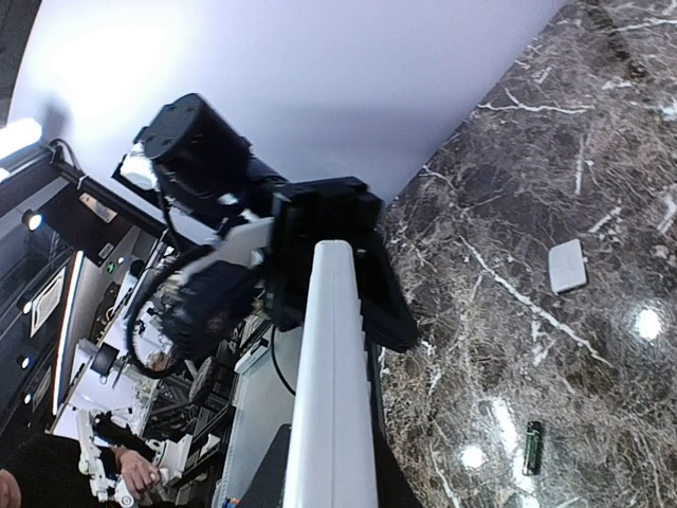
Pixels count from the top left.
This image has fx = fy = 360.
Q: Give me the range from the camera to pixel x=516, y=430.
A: about 0.243 m
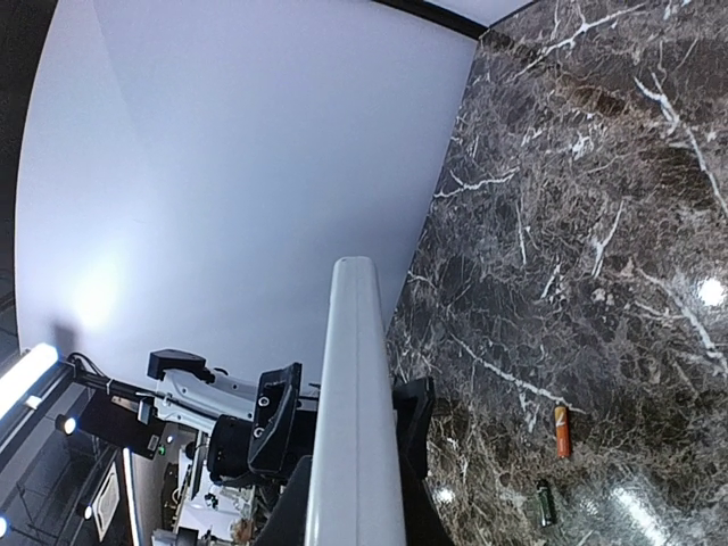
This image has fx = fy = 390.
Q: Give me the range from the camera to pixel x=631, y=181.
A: about 0.265 m
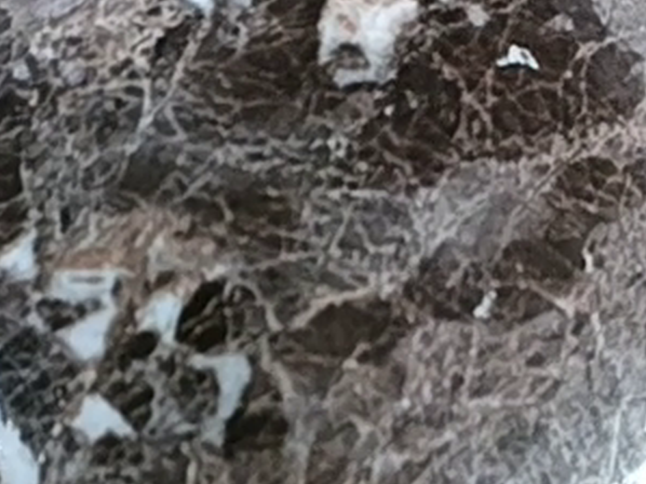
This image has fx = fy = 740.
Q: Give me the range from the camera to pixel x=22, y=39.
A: about 0.092 m
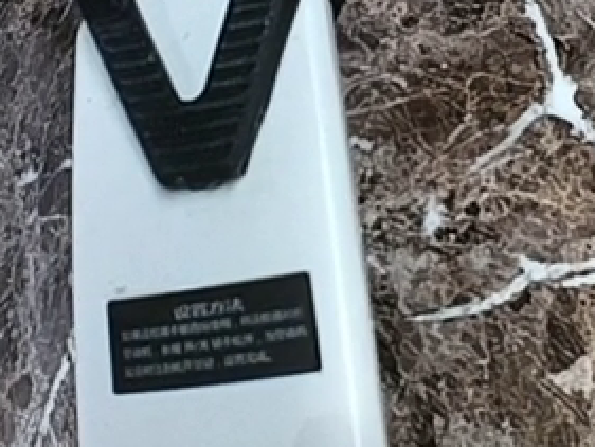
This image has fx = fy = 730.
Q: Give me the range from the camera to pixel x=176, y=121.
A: about 0.126 m
